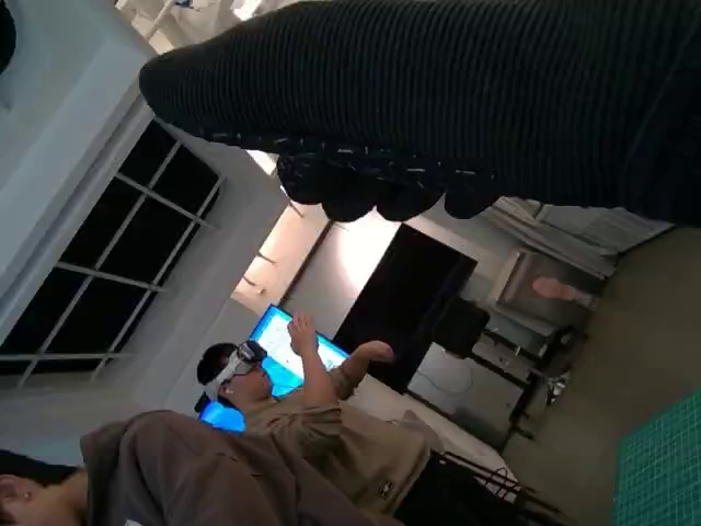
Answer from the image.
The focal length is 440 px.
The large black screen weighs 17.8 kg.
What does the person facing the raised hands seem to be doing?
Using a virtual reality headset
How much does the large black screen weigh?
The large black screen weighs 17.8 kg.
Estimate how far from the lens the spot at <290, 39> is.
I'd say 8.4 cm.
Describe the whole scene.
The view is tilted and shows an indoor room with dark windows, a large black screen and a lit blue screen. A person in a tan top wears a white headset and holds their hands up, while another person in a brown top is close to the camera at the lower left. A large black ribbed shape, like a gloved hand, fills the top of the view, and a green gridded mat is at the lower right.
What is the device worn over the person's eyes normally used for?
It is normally used to view virtual or augmented reality.
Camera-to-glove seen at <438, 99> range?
Somewhere near 7.5 cm.
